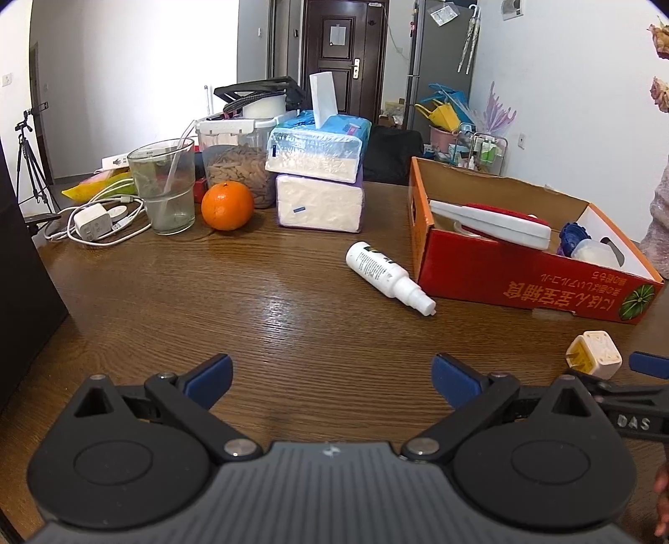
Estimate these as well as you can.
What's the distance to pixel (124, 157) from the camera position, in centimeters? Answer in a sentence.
Measured from the camera, pixel (124, 157) is 39 cm away.

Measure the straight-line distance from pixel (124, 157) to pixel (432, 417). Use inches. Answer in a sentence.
Pixel (124, 157) and pixel (432, 417) are 21 in apart.

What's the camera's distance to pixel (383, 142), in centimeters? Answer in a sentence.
The depth of pixel (383, 142) is 154 cm.

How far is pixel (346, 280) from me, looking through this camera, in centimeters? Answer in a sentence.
In this image, the depth of pixel (346, 280) is roughly 30 cm.

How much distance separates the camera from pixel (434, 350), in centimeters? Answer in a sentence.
Looking through the camera, pixel (434, 350) is about 24 cm away.

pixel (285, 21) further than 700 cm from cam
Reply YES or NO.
NO

